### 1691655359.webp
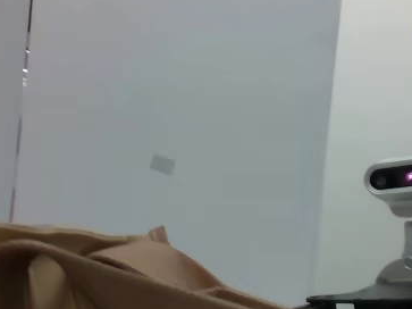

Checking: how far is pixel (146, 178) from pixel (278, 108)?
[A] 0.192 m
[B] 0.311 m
A
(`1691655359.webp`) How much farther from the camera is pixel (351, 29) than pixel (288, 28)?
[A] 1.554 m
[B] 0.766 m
A
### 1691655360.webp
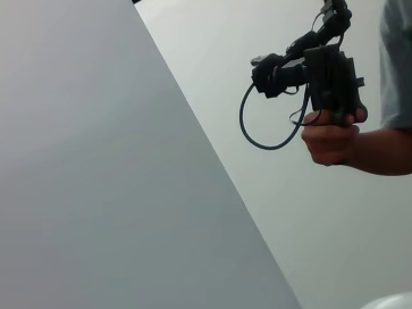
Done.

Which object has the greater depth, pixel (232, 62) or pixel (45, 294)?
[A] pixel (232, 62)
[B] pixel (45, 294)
A
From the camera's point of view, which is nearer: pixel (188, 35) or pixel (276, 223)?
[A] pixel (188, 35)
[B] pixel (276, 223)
B
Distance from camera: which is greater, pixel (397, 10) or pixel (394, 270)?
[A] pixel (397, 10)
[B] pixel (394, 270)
B
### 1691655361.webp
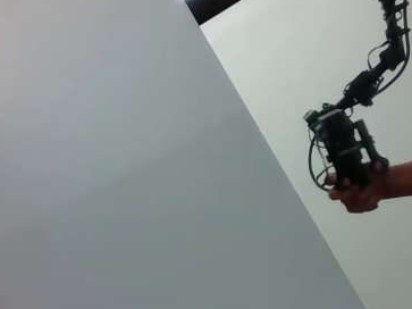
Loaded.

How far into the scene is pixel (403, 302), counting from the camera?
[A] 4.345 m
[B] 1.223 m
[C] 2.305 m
C
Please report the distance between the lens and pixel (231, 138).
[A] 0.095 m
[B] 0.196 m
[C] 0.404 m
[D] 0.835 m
D
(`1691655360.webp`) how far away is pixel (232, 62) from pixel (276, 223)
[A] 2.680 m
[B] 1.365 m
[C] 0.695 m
C
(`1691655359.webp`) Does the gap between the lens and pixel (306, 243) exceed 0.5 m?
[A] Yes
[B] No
A
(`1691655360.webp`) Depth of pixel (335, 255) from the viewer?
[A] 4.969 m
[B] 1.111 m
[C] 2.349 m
C
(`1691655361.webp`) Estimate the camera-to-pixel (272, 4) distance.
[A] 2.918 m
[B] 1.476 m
A
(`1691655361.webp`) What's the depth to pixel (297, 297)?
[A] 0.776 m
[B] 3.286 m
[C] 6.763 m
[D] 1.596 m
A
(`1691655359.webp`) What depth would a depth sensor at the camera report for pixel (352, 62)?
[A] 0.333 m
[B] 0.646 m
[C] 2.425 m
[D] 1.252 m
C
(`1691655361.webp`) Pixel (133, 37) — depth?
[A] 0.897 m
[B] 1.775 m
A
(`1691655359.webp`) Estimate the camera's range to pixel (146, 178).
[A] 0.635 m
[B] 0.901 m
B
